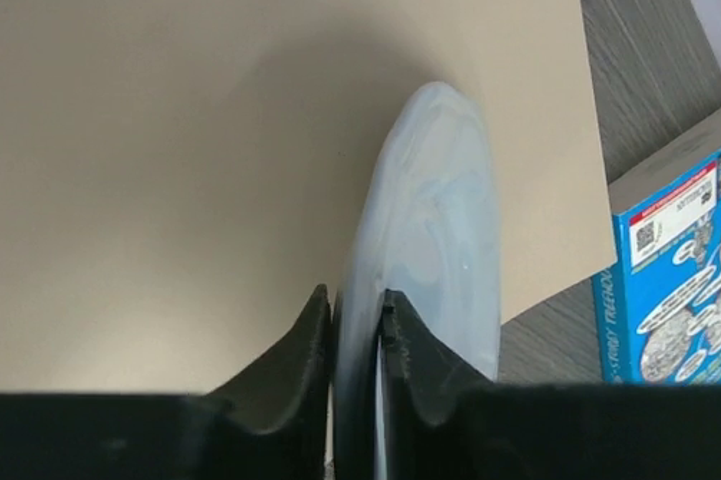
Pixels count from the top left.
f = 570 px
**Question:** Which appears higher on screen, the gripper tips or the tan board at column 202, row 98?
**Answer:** the tan board at column 202, row 98

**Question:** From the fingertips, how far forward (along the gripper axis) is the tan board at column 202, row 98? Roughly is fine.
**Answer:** 0.05 m

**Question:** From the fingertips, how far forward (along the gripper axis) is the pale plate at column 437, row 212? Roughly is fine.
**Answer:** 0.04 m

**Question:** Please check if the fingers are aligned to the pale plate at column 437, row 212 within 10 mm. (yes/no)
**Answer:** no

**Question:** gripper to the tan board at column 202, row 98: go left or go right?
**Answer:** left

